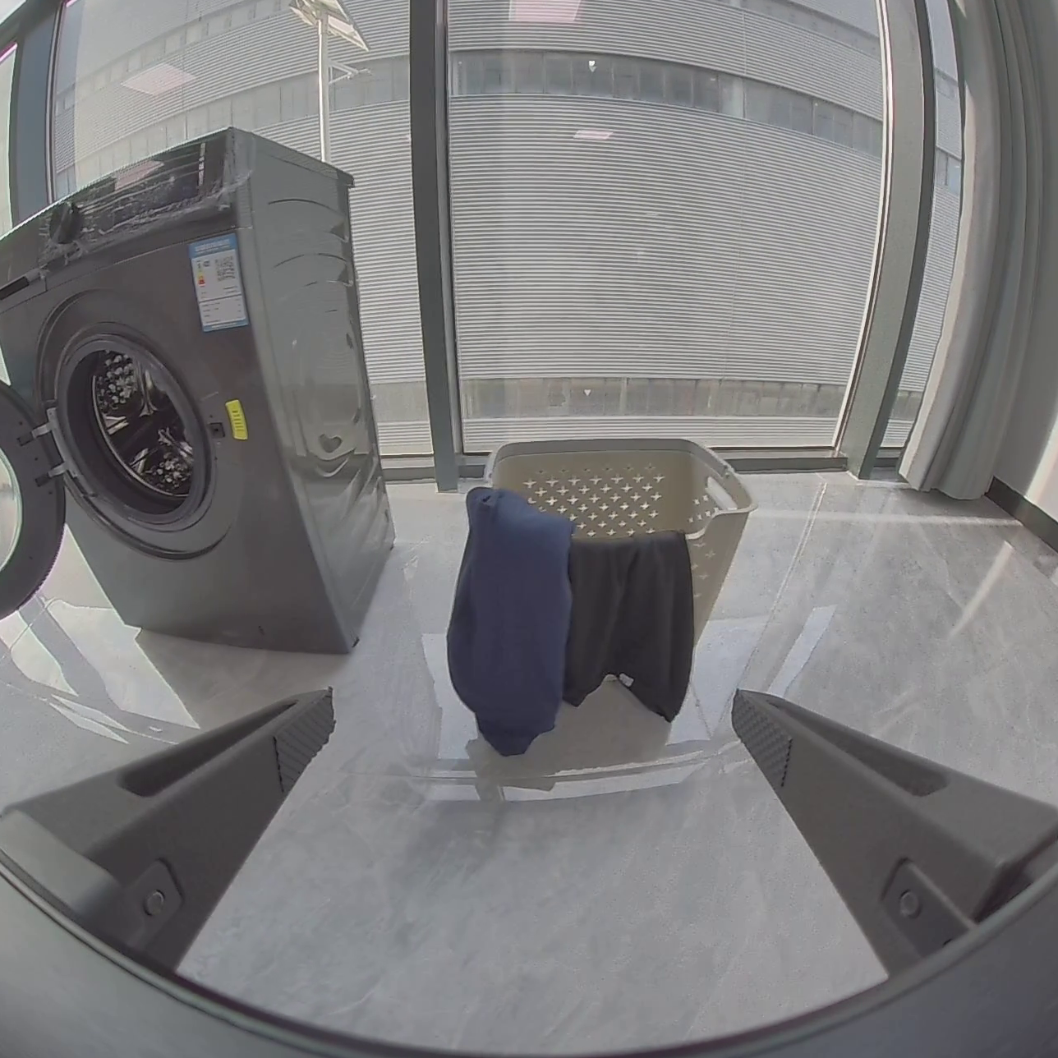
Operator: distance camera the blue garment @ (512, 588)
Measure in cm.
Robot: 50.8 cm
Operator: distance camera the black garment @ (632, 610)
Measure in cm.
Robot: 55.0 cm
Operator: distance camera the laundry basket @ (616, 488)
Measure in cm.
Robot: 78.1 cm
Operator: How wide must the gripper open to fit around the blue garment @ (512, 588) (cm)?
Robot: 15.2 cm
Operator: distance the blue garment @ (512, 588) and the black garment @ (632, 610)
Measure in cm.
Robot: 17.2 cm
